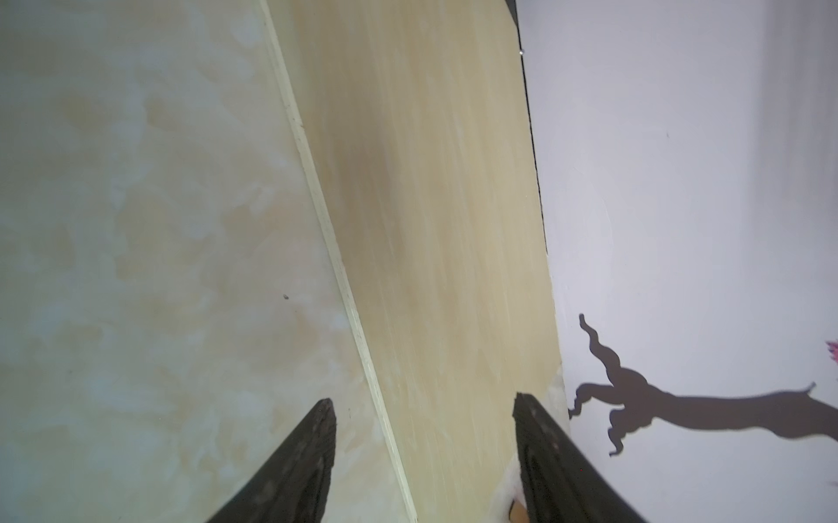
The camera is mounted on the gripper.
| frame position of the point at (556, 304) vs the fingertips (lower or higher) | higher |
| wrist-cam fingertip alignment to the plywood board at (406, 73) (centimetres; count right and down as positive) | [-1.2, -10.0] |
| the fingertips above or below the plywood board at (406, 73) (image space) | below |
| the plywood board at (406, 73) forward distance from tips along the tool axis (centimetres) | 18.9 |
